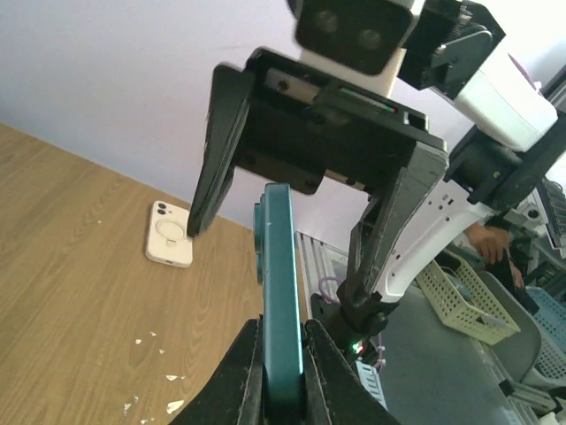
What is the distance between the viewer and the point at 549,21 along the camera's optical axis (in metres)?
0.633

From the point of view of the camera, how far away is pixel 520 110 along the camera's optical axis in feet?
1.132

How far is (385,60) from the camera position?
5.76 inches

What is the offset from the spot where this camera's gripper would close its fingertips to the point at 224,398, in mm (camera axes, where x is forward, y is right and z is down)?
(-39, -10, -4)

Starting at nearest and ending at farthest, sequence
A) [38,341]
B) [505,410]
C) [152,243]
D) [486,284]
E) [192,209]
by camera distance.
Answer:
[192,209] → [38,341] → [152,243] → [505,410] → [486,284]

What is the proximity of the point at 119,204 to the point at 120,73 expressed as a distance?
0.819ft

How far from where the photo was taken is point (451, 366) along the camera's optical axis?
74.7 centimetres

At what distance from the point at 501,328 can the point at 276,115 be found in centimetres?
92.5

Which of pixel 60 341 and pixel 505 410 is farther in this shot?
pixel 505 410

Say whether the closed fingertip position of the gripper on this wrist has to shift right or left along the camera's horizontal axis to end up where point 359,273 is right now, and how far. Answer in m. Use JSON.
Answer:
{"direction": "right", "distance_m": 0.034}

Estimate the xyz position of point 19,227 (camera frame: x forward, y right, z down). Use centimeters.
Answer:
(47.0, -36.0, 1.6)

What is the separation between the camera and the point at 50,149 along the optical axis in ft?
2.074

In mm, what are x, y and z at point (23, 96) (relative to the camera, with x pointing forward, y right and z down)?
(654, -493, -229)

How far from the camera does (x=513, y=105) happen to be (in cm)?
33.7

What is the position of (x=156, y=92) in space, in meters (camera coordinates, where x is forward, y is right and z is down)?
(0.666, -0.241, -0.238)

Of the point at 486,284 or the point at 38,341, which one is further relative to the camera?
the point at 486,284

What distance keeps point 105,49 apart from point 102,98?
0.092 metres

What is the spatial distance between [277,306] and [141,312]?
451 millimetres

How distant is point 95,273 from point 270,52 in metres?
0.425

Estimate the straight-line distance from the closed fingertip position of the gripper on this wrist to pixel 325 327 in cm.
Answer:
53.8

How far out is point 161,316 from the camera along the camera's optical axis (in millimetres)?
477

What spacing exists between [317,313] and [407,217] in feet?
1.730

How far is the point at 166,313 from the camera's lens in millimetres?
485

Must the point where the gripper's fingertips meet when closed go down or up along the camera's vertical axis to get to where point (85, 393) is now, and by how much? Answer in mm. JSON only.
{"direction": "down", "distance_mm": 151}

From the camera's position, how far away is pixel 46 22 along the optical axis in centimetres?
59.5

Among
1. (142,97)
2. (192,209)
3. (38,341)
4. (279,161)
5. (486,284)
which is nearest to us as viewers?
(192,209)
